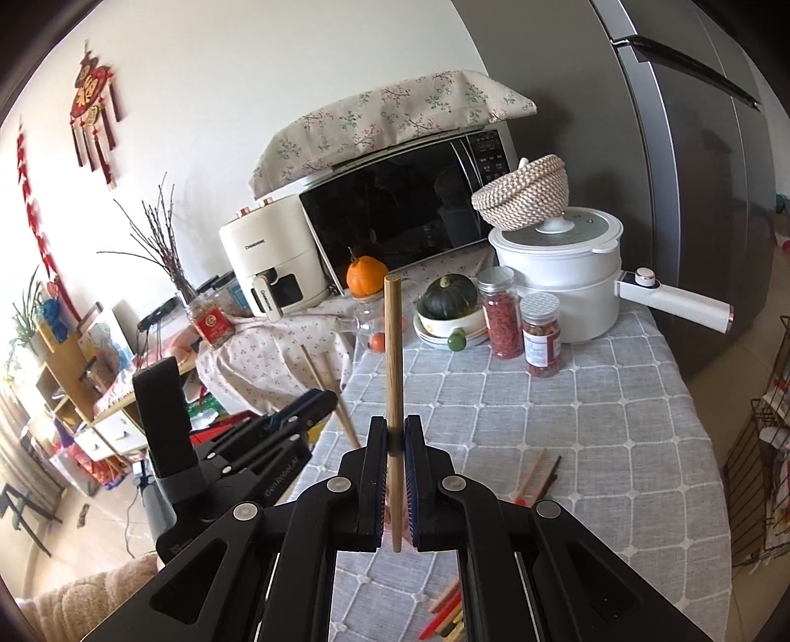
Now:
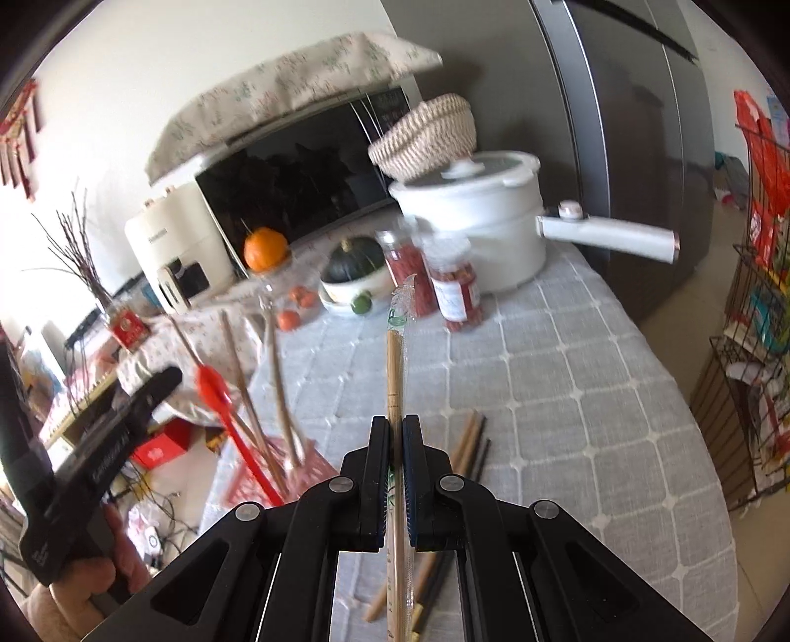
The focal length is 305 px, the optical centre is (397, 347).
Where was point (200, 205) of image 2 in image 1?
[300, 222]
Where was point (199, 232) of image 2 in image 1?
[298, 247]
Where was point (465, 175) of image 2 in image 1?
[557, 232]
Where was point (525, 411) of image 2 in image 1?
[585, 453]
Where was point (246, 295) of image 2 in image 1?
[339, 311]
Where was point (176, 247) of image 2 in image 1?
[273, 258]
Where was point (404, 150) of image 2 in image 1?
[506, 205]
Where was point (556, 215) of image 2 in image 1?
[632, 280]
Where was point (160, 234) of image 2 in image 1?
[257, 243]
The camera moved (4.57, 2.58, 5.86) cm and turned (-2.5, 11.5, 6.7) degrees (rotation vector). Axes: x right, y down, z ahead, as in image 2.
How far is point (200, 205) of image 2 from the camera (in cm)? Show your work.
Match in image 1: (300, 222)
Lens distortion: too large to triangulate
Depth ≈ 52.9 cm
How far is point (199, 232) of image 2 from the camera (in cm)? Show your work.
Match in image 1: (298, 247)
Lens distortion: too large to triangulate
Depth ≈ 54.2 cm
